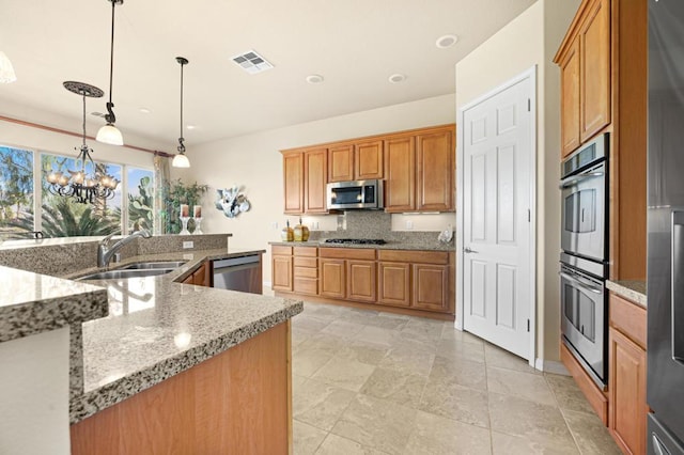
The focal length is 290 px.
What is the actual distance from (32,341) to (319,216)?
176 inches

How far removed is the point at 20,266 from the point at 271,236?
3.78 meters

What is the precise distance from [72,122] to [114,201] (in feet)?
4.48

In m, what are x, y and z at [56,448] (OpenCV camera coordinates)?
(-0.42, 0.33, 0.43)

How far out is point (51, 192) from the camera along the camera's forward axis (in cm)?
435

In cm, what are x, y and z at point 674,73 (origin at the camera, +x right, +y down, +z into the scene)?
(100, -46, 88)

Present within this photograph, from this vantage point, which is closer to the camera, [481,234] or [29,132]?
[481,234]

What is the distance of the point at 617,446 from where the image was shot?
1.52 meters

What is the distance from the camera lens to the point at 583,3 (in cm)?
173

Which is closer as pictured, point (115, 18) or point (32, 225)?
point (115, 18)

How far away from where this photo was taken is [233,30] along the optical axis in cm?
258

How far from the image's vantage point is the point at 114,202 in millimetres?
5277

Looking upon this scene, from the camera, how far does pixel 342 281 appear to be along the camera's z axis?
4023 millimetres

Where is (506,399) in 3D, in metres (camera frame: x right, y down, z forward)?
(1.07, 1.12, 1.91)

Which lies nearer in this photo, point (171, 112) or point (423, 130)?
point (423, 130)

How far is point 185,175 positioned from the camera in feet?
20.9

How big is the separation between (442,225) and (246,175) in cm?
373

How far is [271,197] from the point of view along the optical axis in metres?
5.32

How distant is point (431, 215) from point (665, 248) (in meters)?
3.15

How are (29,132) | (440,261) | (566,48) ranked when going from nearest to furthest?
(566,48), (440,261), (29,132)

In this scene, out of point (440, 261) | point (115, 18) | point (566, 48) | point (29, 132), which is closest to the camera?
point (566, 48)

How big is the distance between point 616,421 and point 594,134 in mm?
1480

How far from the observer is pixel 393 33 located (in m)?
2.64
